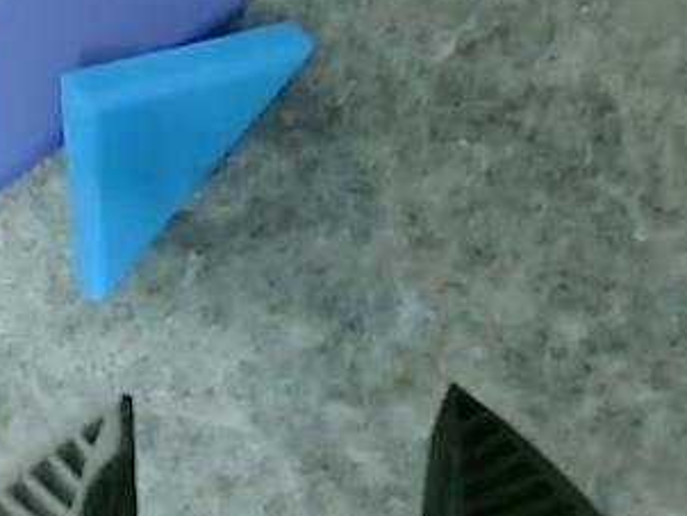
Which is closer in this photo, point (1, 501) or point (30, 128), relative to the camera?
point (1, 501)

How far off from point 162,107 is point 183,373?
43 mm

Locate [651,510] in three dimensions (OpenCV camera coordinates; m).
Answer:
(0.048, 0.039, 0.164)

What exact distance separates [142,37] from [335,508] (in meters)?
0.077

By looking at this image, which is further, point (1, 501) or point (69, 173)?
point (69, 173)

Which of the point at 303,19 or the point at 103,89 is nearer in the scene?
the point at 103,89

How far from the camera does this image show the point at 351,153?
0.501 ft

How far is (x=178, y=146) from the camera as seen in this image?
0.138m

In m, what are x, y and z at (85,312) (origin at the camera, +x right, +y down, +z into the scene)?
(-0.039, 0.008, 0.153)

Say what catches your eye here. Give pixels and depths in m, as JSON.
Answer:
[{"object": "smaller light blue triangle", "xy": [155, 142], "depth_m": 0.136}]

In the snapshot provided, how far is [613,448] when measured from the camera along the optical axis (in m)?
0.162

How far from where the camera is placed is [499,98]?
15.3cm

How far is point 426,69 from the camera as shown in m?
0.152

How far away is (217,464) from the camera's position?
0.158m

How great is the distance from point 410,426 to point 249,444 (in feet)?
0.082

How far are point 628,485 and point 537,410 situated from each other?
0.019m

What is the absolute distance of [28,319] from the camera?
0.152 m

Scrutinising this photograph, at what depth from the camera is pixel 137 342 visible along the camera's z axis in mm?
154
